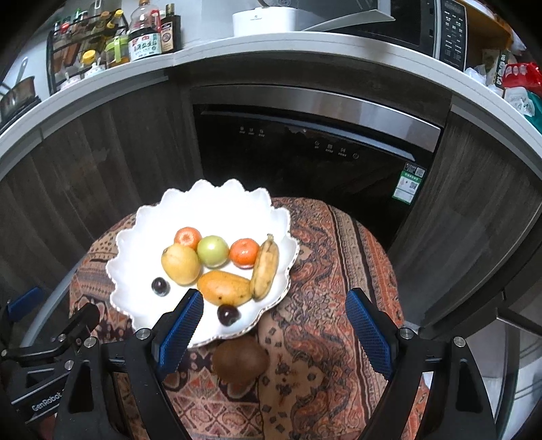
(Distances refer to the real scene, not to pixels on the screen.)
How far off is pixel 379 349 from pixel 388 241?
460 millimetres

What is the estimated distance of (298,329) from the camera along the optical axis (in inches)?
10.01

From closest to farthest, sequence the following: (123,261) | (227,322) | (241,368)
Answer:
(241,368) < (227,322) < (123,261)

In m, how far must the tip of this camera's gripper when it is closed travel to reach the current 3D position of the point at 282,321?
0.15

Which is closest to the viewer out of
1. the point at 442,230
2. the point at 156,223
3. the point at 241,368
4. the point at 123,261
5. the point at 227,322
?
the point at 241,368

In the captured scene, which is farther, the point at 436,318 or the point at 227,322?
the point at 436,318

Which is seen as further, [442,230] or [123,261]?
[442,230]

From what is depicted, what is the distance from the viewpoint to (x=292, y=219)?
396mm

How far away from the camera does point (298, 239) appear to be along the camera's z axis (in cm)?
36.2

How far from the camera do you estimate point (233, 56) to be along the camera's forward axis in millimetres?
328

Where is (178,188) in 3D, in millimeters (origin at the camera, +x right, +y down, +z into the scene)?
(-312, -145, 622)

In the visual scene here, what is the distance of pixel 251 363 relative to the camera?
0.621 feet

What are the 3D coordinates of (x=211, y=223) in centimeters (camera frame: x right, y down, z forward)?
(-11.2, -1.6, 36.5)

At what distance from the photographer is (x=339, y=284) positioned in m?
0.30

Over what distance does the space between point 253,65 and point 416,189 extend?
0.42 meters

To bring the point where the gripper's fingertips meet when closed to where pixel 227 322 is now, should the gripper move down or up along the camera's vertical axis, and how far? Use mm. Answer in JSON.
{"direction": "down", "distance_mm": 71}

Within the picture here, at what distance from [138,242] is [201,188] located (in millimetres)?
151

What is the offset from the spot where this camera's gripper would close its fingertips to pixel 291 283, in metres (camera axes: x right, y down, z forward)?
(0.025, 0.039, 0.173)

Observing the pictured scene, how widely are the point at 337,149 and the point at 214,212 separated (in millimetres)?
269

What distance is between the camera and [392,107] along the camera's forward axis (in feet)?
0.89

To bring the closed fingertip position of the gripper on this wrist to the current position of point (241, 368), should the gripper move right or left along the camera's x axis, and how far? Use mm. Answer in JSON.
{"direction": "left", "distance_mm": 35}

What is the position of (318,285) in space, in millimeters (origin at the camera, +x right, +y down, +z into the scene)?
(65, 77, 294)

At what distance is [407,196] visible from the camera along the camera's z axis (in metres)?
0.36

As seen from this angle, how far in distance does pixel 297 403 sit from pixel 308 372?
0.04m

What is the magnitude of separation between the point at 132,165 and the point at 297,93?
43.5 centimetres

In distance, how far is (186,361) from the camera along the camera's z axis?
217mm

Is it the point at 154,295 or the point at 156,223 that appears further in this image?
the point at 156,223
